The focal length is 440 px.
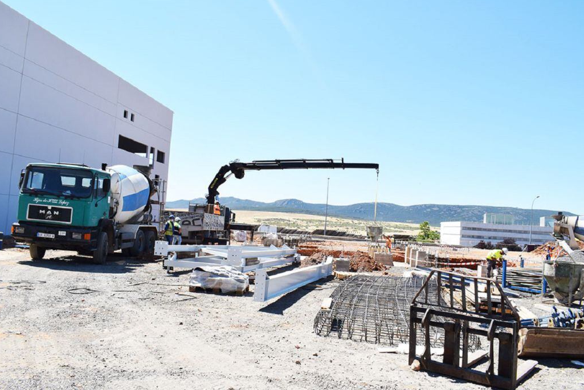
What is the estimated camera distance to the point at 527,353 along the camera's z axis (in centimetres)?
605

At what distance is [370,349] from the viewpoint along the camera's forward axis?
6036 millimetres

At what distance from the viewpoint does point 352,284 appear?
11818 mm

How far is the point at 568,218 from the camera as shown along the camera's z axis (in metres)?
22.7

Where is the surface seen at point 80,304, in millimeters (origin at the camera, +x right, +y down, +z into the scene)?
(-3687, 1914, 7669)

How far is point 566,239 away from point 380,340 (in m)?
20.5

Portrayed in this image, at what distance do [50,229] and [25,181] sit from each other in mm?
1651

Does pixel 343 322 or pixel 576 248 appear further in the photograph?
pixel 576 248

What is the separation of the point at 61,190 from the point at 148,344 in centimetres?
899

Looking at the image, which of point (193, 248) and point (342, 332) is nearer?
point (342, 332)

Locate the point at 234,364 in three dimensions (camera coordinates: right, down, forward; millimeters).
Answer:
(-661, 1942, 5054)

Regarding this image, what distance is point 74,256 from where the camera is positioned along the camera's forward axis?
1518 cm

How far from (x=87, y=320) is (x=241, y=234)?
25.3 meters

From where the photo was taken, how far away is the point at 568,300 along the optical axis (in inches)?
429

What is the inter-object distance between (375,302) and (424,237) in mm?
62097

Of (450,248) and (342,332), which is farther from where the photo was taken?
(450,248)

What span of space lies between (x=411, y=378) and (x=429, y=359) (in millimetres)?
411

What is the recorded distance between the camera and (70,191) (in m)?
12.9

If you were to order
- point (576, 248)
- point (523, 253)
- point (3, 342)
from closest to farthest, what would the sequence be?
point (3, 342), point (576, 248), point (523, 253)

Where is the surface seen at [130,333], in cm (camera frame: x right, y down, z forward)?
(-223, 191, 606)

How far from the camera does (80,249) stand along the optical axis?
13.0 metres

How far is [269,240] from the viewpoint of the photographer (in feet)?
73.7

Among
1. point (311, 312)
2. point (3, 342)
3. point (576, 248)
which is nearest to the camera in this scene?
point (3, 342)
